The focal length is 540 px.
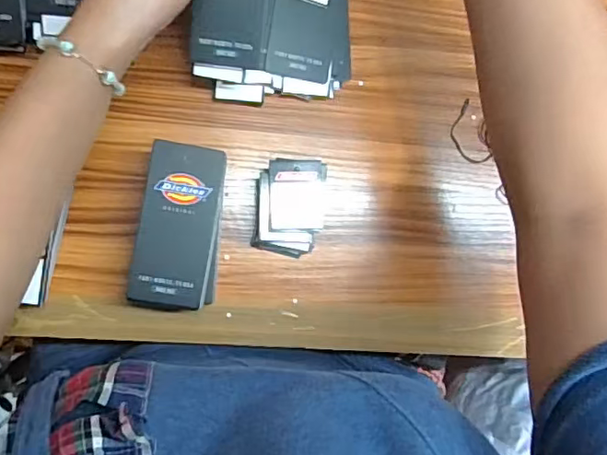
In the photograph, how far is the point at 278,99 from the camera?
413 millimetres

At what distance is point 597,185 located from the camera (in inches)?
10.47

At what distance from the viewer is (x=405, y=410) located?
0.256 meters

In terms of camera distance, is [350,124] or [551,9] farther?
[350,124]

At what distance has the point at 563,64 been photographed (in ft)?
0.880

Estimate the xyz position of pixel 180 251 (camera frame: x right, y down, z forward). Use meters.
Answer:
(-0.084, 0.017, 0.366)

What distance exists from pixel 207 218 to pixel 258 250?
56 millimetres

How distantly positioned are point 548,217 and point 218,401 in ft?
0.622

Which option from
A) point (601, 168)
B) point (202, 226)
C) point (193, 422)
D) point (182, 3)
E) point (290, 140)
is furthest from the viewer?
point (290, 140)

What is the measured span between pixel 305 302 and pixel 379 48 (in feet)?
0.682

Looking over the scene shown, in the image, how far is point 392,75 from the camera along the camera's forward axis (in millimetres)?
428

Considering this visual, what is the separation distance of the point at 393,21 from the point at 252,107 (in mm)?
132

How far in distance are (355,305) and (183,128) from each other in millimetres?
188

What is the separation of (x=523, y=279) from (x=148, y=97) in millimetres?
281

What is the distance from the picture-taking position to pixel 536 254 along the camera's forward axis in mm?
287

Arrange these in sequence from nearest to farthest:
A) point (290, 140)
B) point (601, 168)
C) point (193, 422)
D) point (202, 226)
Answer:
point (193, 422) → point (601, 168) → point (202, 226) → point (290, 140)

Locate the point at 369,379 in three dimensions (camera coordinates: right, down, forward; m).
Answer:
(0.034, 0.079, 0.281)

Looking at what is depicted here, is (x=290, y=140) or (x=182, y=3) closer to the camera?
(x=182, y=3)

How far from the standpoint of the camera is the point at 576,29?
0.874 ft

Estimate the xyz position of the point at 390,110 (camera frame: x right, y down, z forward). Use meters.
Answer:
(0.069, -0.093, 0.429)

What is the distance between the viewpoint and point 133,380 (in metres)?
0.246

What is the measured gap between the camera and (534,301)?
0.286 meters

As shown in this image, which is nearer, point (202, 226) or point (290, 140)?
point (202, 226)
